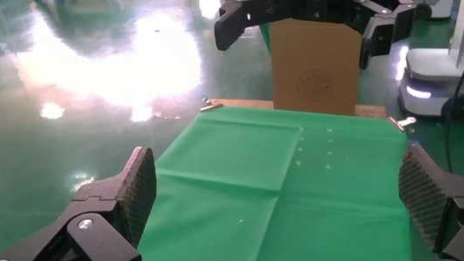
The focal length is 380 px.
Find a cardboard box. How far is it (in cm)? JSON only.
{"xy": [315, 47], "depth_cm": 155.8}
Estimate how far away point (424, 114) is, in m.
2.173
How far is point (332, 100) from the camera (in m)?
1.677
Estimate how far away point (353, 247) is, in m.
0.698
